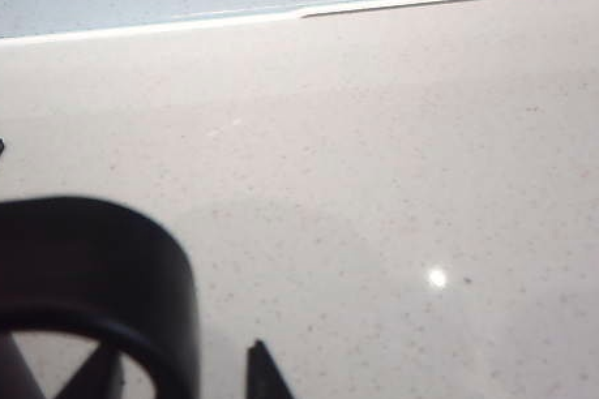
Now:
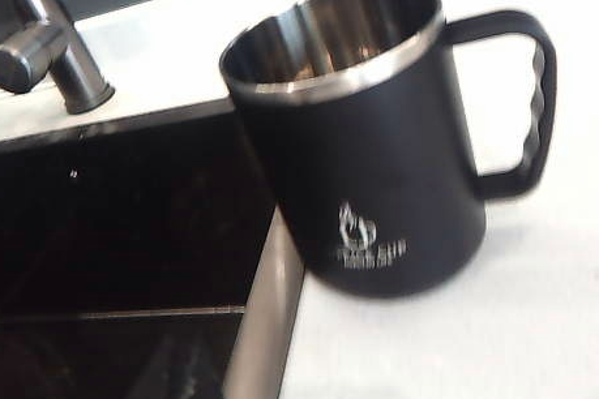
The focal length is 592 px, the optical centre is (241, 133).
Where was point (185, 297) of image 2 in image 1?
out of view
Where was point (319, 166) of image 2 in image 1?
out of view
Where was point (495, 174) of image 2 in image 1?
out of view
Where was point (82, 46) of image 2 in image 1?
out of view
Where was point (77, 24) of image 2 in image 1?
out of view
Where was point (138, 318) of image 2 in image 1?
out of view
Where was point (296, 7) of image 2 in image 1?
out of view
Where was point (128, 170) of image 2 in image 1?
out of view
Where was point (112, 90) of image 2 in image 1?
out of view
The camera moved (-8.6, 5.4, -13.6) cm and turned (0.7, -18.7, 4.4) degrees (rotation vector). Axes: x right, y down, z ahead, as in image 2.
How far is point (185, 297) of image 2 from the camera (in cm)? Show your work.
Match in image 1: out of view, so can't triangulate
Estimated depth ≈ 55.3 cm
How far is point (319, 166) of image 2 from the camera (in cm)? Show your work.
Match in image 1: out of view, so can't triangulate
Estimated depth ≈ 20.6 cm
